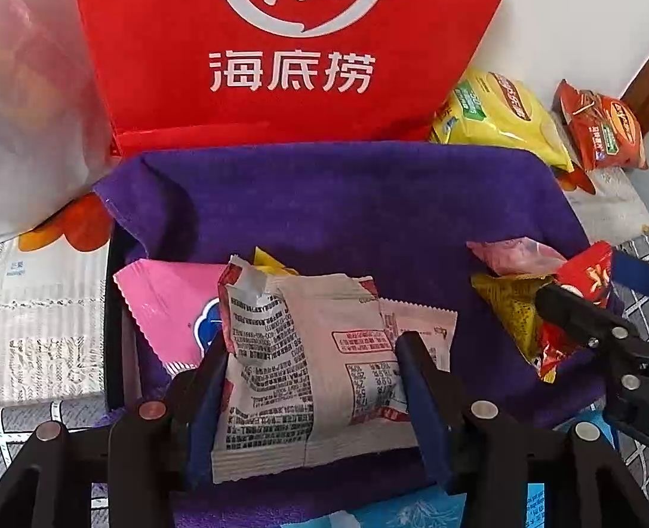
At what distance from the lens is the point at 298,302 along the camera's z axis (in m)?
0.120

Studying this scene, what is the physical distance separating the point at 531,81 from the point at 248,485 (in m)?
0.489

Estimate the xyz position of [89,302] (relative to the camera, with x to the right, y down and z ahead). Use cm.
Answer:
(-14.3, 2.5, 19.1)

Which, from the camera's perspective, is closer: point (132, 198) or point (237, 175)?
point (132, 198)

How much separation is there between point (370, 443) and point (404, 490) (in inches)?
1.89

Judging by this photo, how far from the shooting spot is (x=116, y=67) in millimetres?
153

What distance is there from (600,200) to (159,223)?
0.445 metres

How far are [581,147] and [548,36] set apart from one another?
0.462 ft

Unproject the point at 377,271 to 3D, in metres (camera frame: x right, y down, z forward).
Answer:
(0.034, 0.005, 0.231)

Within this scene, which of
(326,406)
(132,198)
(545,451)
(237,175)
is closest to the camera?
(545,451)

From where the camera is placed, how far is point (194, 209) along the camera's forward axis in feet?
0.746

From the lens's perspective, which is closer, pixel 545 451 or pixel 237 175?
pixel 545 451

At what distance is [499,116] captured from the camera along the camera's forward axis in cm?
28.5

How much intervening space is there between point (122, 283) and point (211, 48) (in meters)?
0.126

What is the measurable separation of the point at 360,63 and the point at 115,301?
18.8 centimetres

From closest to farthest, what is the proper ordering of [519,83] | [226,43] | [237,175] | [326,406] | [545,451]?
[545,451], [326,406], [226,43], [237,175], [519,83]

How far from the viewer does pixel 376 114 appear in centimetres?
22.5

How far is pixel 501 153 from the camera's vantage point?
272 millimetres

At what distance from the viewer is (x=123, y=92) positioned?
0.555ft

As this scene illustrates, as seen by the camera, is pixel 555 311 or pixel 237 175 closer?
pixel 555 311

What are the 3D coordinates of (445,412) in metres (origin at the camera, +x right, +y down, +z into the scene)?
(0.028, 0.034, 0.076)

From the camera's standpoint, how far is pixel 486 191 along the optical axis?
0.908ft

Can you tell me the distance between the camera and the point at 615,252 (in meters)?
0.156
